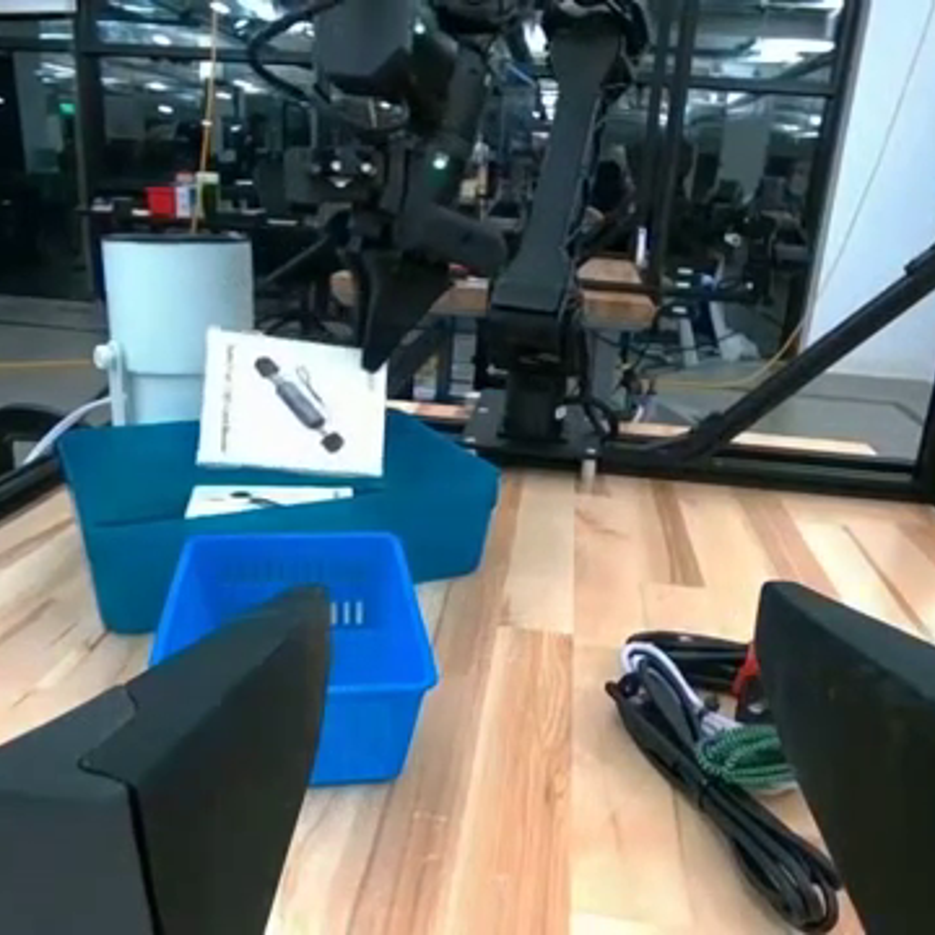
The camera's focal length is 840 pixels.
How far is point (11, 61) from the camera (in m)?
4.25
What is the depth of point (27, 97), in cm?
430.6
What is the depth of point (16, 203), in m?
4.49
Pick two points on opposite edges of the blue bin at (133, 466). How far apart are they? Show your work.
Actual size ≈ 25.5 cm
Edges: (83, 537), (487, 463)
Size in the image = √((487 - 83)² + (537 - 463)²) = 411 px
